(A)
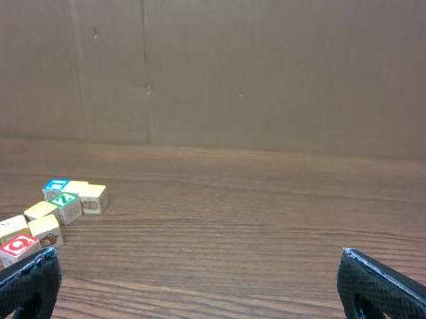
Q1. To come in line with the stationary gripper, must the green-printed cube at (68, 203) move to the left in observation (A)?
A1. no

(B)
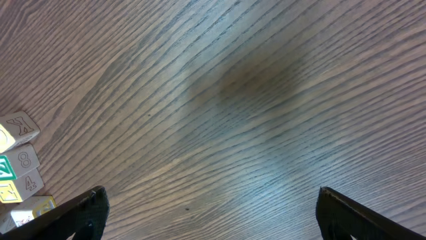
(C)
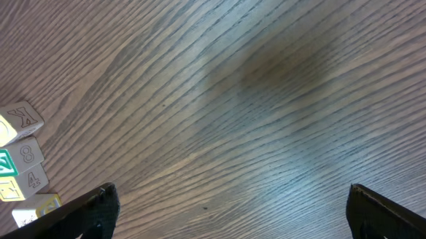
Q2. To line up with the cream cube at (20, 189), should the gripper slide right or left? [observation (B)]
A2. left

